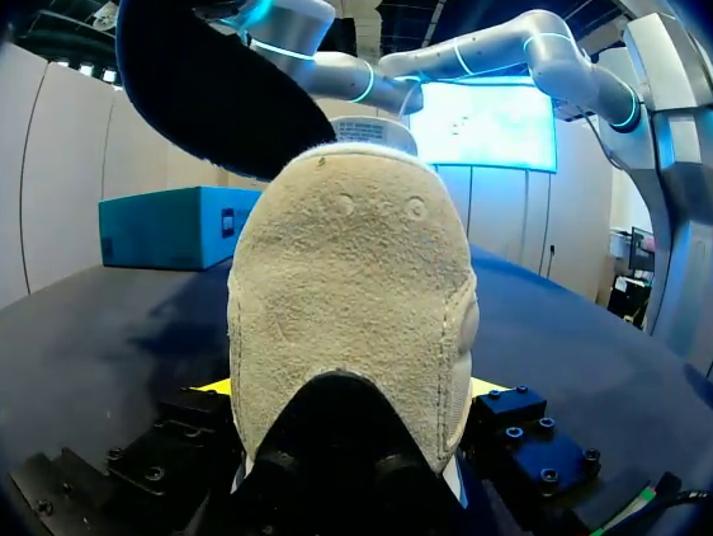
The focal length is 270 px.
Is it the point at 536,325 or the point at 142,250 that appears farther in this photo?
the point at 142,250

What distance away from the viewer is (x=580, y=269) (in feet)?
6.454

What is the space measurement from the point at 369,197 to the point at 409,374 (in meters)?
0.048

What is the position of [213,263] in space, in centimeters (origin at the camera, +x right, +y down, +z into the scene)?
(-25.2, -0.8, 42.8)

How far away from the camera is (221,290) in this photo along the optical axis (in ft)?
1.052

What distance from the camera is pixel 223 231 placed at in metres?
0.463

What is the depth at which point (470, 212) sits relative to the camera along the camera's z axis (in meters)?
2.090

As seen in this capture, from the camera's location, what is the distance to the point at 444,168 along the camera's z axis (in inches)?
81.01

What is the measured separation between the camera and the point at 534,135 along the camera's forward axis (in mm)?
1219

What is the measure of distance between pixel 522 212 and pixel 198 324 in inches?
95.34

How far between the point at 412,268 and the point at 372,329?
0.064 ft

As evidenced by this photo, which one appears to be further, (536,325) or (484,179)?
(484,179)

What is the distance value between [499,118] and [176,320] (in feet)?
6.081

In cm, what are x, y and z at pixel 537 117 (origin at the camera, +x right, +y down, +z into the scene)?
(110.6, -92.4, 117.2)

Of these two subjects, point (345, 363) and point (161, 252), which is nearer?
point (345, 363)

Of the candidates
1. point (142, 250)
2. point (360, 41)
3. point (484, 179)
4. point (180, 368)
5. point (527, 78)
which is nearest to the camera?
point (180, 368)

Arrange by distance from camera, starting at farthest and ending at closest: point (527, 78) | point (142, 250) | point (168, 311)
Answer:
point (527, 78)
point (142, 250)
point (168, 311)

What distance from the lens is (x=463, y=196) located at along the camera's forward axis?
6.798 feet

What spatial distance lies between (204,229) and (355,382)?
423mm

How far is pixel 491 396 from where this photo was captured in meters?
0.082

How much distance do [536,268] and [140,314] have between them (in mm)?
2682

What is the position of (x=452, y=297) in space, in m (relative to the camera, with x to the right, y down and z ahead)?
(0.027, 0.008, 0.073)

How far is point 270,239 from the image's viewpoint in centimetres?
7.3
